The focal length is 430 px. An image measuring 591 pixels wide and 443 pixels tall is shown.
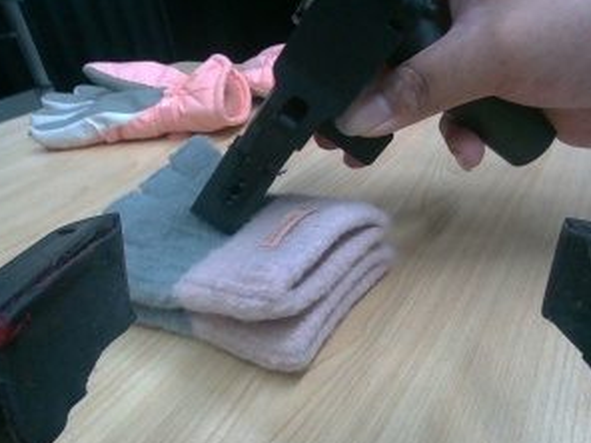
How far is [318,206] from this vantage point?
18.6 cm

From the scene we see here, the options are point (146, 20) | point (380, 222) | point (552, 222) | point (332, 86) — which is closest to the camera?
point (332, 86)

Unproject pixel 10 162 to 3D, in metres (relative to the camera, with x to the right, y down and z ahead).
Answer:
(-0.244, -0.051, 0.367)

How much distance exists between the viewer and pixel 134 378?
6.42 inches

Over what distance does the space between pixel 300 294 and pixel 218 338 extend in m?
0.04

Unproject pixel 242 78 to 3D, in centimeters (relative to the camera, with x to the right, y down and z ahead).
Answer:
(-4.6, -12.5, 37.7)

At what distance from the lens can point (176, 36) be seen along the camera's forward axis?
4.395 ft

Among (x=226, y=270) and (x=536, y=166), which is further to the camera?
(x=536, y=166)

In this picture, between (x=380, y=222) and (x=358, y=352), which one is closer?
(x=358, y=352)

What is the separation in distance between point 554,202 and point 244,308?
183mm

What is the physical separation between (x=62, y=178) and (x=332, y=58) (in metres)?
0.27

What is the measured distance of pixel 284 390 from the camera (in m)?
0.15

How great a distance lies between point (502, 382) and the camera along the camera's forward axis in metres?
0.15

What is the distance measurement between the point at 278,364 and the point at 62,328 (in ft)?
0.31

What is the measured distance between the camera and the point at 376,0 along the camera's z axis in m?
0.13

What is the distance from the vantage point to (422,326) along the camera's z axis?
0.559 ft

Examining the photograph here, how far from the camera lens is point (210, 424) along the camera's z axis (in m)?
0.14

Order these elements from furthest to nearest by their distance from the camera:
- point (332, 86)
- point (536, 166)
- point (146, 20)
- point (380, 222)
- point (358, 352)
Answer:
point (146, 20) > point (536, 166) > point (380, 222) > point (358, 352) > point (332, 86)

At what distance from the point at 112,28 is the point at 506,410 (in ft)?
5.29

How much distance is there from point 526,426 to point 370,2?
13.8cm

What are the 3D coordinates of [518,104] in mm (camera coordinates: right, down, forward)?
(85, -45, 164)

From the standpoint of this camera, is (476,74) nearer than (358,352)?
Yes

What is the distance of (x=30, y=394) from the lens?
62mm
